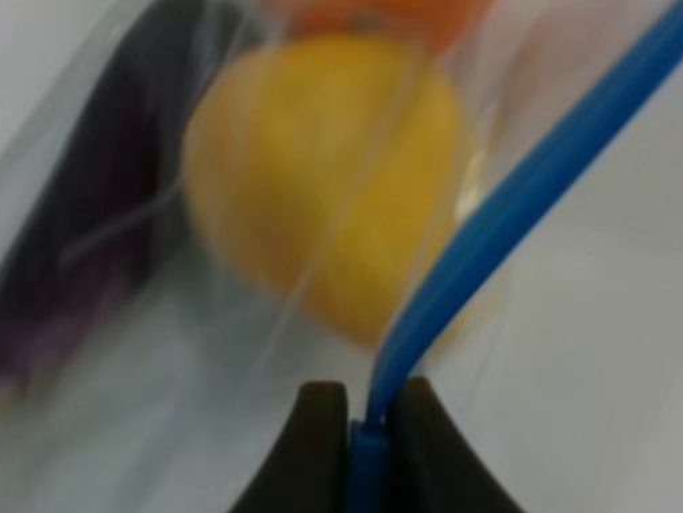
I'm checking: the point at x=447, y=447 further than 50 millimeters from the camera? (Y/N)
Y

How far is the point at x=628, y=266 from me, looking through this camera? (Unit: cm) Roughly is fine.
The point at x=628, y=266 sits 21 centimeters from the camera.

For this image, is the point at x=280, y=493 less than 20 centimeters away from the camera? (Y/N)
Y

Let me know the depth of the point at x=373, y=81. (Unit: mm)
Along the camera's viewing axis, the point at x=373, y=81 is 253 millimeters out.

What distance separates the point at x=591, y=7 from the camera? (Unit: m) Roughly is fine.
The camera sees the point at x=591, y=7 at a depth of 0.25 meters.

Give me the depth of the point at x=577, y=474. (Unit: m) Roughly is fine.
The depth of the point at x=577, y=474 is 0.20 meters.

